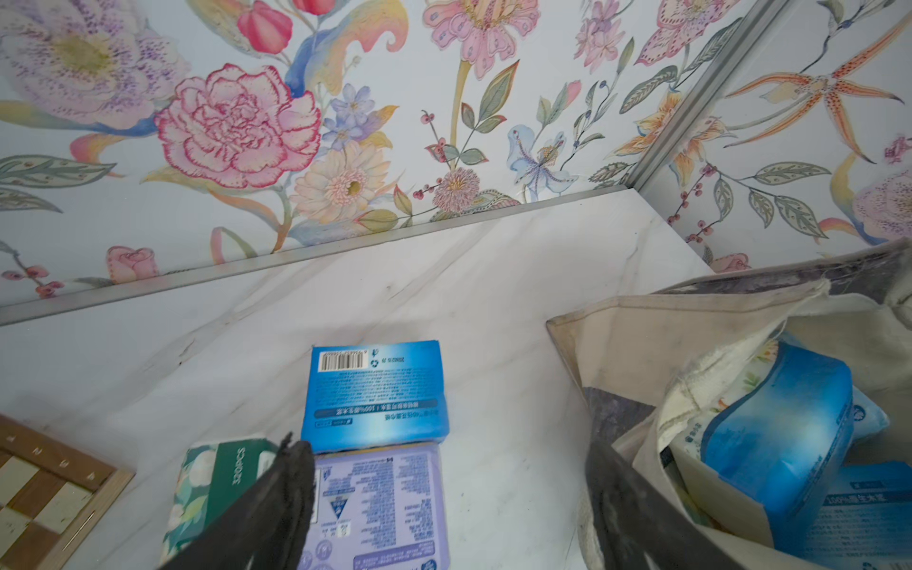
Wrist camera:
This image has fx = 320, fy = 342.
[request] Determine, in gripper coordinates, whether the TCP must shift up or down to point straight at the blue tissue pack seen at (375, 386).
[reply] down
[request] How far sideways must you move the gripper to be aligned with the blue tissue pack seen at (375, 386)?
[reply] 73 millimetres to the left
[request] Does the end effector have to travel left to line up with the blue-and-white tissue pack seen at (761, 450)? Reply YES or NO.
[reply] NO
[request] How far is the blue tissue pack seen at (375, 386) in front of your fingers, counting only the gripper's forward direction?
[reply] 168 millimetres
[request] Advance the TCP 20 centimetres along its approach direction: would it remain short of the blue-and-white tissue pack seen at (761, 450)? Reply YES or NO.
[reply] NO
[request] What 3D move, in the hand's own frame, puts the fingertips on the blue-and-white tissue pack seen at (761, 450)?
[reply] 226 millimetres to the right, 122 millimetres down and 92 millimetres forward
